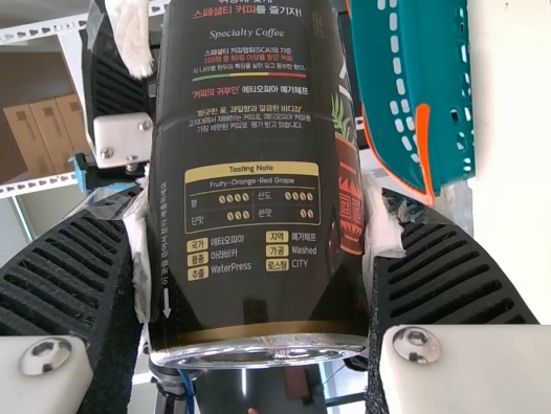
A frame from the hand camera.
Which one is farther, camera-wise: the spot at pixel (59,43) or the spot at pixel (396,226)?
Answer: The spot at pixel (59,43)
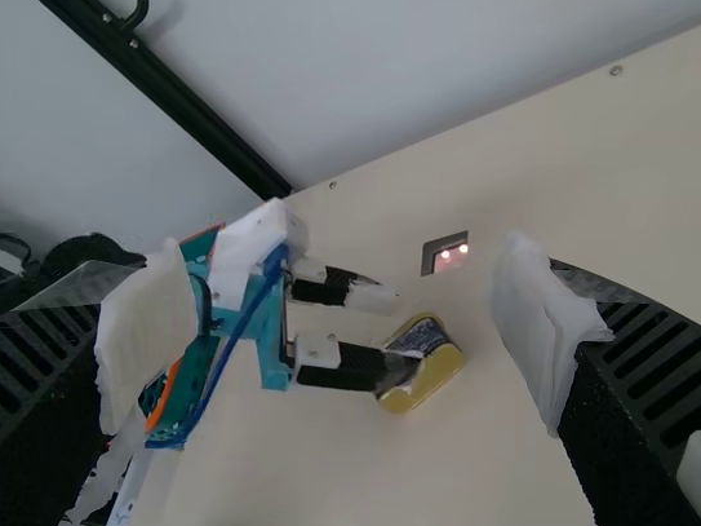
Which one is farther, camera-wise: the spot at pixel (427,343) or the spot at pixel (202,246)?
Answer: The spot at pixel (202,246)
